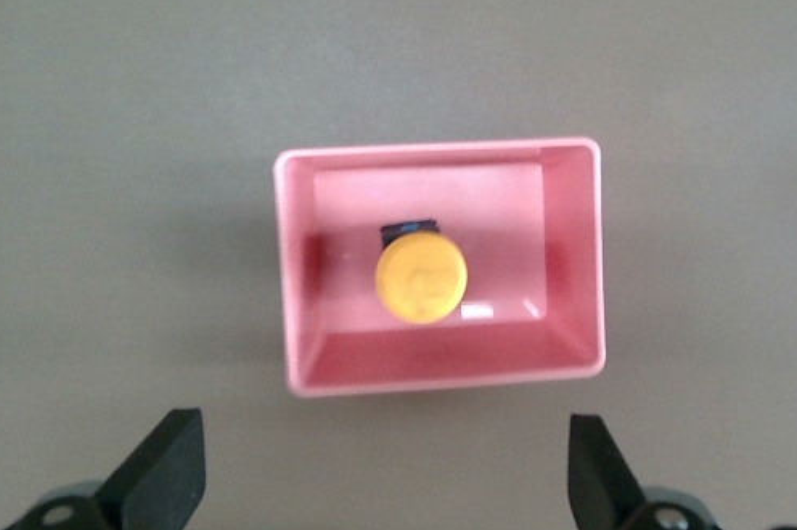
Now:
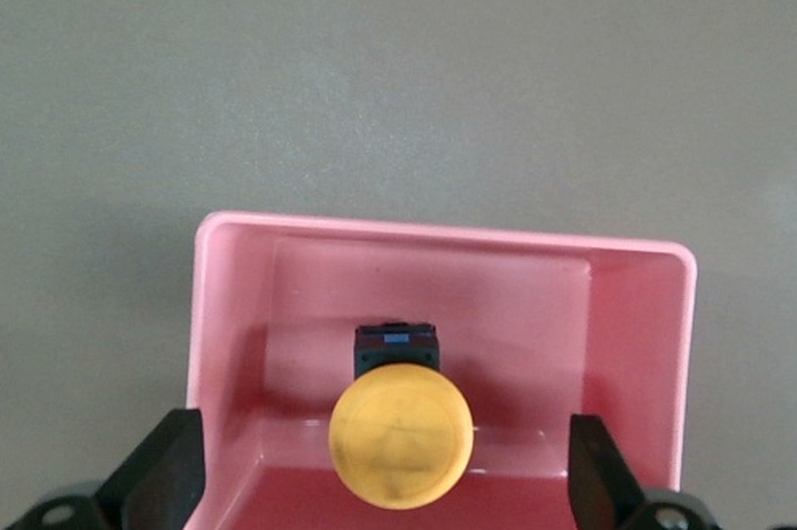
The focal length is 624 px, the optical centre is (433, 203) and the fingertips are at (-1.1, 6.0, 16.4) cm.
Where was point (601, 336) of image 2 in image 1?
[552, 215]
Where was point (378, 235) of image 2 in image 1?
[391, 155]
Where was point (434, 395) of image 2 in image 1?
[438, 249]
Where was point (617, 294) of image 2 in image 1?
[558, 183]
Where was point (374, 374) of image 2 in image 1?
[398, 241]
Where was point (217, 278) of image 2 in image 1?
[291, 196]
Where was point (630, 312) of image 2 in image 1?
[567, 192]
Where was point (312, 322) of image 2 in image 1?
[350, 228]
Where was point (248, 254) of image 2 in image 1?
[304, 181]
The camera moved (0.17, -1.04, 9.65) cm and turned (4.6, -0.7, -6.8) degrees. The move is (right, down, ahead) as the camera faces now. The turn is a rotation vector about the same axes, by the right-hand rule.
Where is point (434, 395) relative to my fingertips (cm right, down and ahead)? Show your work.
In image 1: (438, 249)
Lens distortion: small
Corrected for the turn = (438, 249) rotated by (-4.6, 0.7, 6.8) degrees = (437, 300)
Parallax in y = 300 - 395 = -95 px
Pixels from centre = 300 - 203 = 97 px
Depth = (focal length * move down - pixels from centre * move ahead) / parallax = (624 * (-1.04) - 97 * 9.65) / (-95) = (-648.96 - 936.05) / (-95) = -1585.01 / (-95) = 16.7 cm
Right of the camera = (x - centre x) * depth / focal length = (434 - 433) * 16.7 / 624 = 0.0 cm
Down from the camera = (y - centre y) * depth / focal length = (395 - 203) * 16.7 / 624 = 5.1 cm
Offset = (right, down, depth) - fingertips = (0.0, 5.1, 16.7) - (-1.1, 6.0, 16.4) = (1.1, -0.9, 0.3) cm
Between the fingers? yes
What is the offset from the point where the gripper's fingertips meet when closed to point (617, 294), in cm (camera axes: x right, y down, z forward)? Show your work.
In image 1: (558, 183)
Lens distortion: small
Corrected for the turn = (558, 183) rotated by (-4.6, 0.7, 6.8) degrees = (565, 248)
Parallax in x = 565 - 617 = -52 px
Pixels from centre = 565 - 433 = 132 px
Depth = (focal length * move right - pixels from centre * move ahead) / parallax = (624 * 0.17 - 132 * 9.65) / (-52) = (106.08 - 1273.8) / (-52) = -1167.72 / (-52) = 22.5 cm
Right of the camera = (x - centre x) * depth / focal length = (617 - 433) * 22.5 / 624 = 6.6 cm
Down from the camera = (y - centre y) * depth / focal length = (294 - 203) * 22.5 / 624 = 3.3 cm
Offset = (right, down, depth) - fingertips = (6.6, 3.3, 22.5) - (-1.1, 6.0, 16.4) = (7.7, -2.7, 6.1) cm
Between the fingers? no
